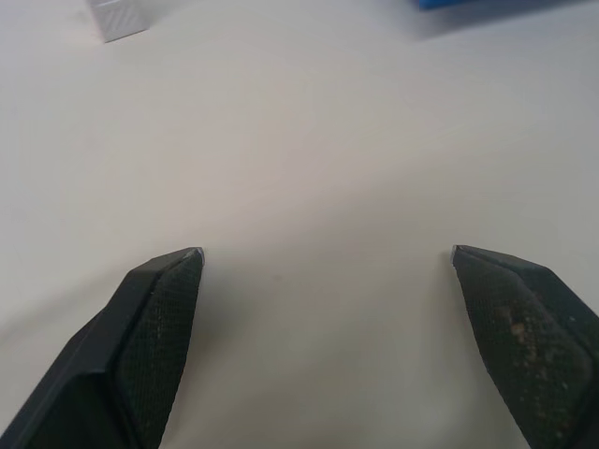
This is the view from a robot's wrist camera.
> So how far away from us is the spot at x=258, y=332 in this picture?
It's roughly 0.093 m from the lens.
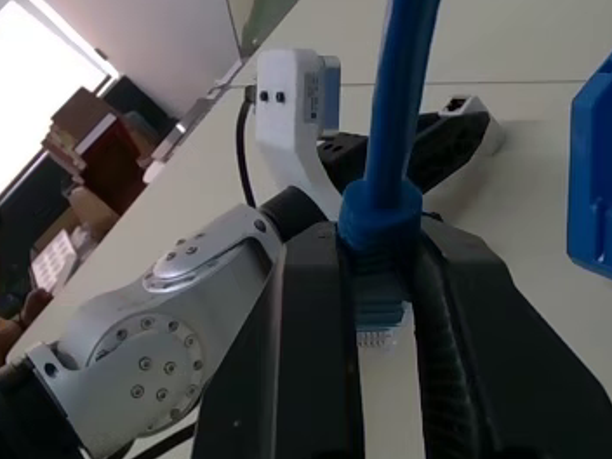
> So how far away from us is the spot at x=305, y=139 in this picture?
It's roughly 0.302 m from the lens.
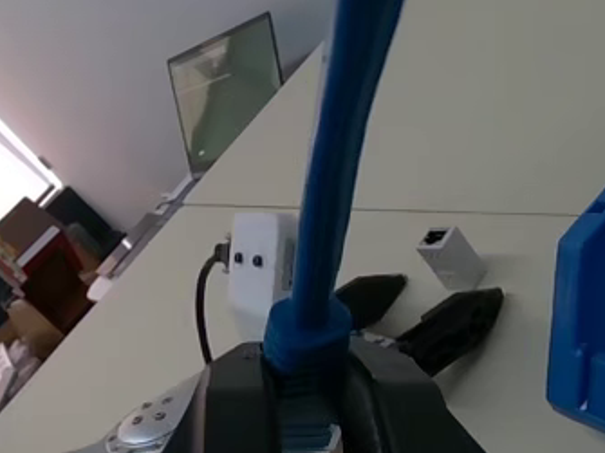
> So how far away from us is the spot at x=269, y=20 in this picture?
It's roughly 1.043 m from the lens.
